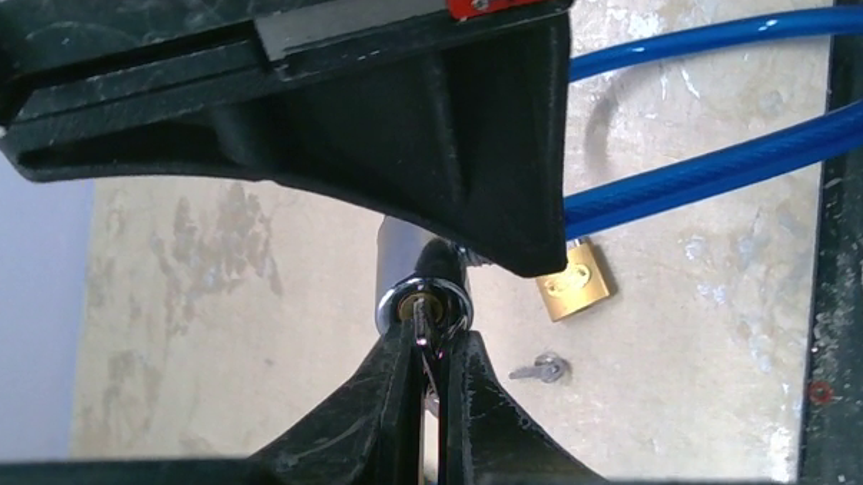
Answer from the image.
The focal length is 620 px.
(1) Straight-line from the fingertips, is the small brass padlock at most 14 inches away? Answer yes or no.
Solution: yes
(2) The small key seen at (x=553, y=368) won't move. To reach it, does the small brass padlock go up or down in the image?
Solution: down
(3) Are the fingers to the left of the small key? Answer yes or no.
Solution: yes
